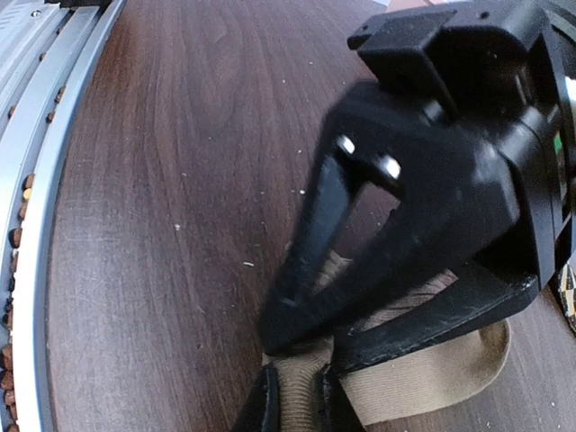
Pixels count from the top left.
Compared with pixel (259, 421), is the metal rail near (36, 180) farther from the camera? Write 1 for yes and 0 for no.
1
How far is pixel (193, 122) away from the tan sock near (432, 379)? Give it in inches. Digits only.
7.1
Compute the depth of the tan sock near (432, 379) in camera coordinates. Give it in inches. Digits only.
4.8
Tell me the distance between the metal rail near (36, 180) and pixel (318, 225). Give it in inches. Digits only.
5.1
